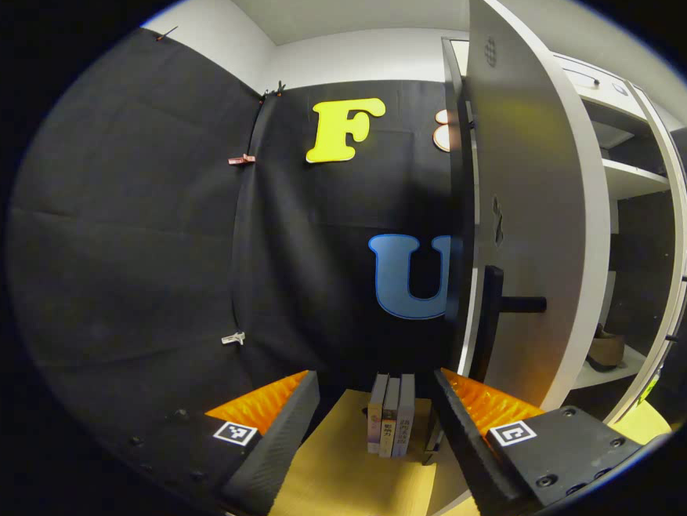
<question>between the surface at (173, 219) and the surface at (296, 308) which is further from camera</question>
<answer>the surface at (296, 308)</answer>
<question>Depth reading at the surface at (379, 96)?</question>
<answer>81.4 cm</answer>
<question>How far away from the viewer does the surface at (395, 244) sit?</question>
<answer>83.6 cm</answer>
<question>Can you tell how far the surface at (403, 76) is from the camera?</question>
<answer>78.3 cm</answer>
<question>What's the camera's distance to the surface at (246, 128)?</question>
<answer>83.7 cm</answer>
<question>How far does the camera sit from the surface at (334, 241)?</question>
<answer>88.9 cm</answer>
<question>Taking depth into account, what's the distance between the surface at (296, 308) and the surface at (334, 241)?</question>
<answer>31.3 cm</answer>
